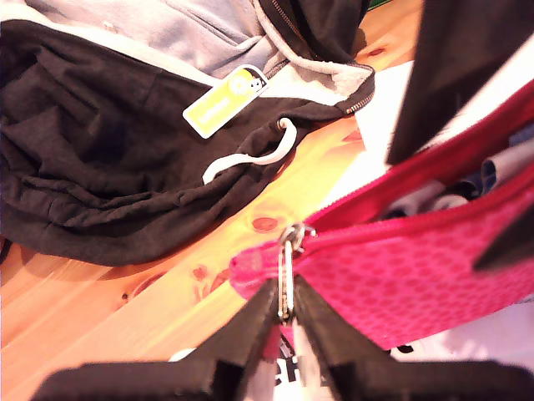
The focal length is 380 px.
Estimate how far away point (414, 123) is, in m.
0.129
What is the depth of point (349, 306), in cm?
15.4
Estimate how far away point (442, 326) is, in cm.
18.9
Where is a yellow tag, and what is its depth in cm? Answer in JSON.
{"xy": [245, 83], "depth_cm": 41.5}
